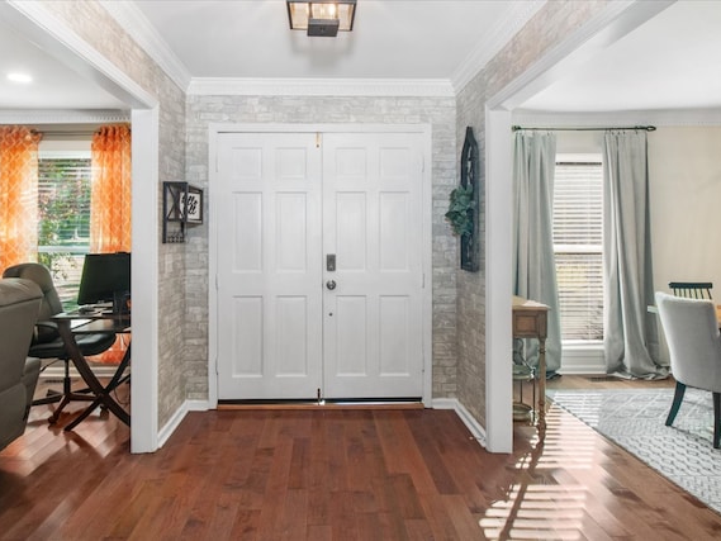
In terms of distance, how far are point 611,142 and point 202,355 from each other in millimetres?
4333

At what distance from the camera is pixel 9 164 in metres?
4.74

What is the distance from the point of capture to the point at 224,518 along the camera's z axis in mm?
2341

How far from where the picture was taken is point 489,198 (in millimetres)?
3186

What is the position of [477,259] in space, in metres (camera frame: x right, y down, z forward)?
(0.79, -0.08, 3.45)

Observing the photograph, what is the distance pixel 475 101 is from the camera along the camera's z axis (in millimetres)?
3516

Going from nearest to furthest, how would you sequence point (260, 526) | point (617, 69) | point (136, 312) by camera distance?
point (260, 526) < point (136, 312) < point (617, 69)

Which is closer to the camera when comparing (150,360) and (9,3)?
(9,3)

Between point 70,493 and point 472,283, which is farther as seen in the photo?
point 472,283

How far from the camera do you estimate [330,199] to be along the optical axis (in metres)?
3.96

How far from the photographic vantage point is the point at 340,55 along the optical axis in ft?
11.1

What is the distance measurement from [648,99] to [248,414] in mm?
4408

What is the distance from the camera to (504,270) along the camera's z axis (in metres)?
3.16

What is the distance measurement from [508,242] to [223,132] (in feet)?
7.55

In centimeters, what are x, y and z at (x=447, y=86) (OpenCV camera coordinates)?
(68, -144, 395)

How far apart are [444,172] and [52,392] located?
147 inches

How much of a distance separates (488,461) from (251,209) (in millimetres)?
2458

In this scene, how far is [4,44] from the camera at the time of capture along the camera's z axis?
322 cm

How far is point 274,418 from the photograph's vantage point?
370 cm

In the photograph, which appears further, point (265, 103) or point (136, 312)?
point (265, 103)

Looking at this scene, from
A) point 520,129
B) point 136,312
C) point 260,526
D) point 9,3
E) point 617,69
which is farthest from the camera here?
point 520,129

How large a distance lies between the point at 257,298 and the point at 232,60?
68.9 inches

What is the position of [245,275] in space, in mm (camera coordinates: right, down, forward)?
(-910, 40, 3926)
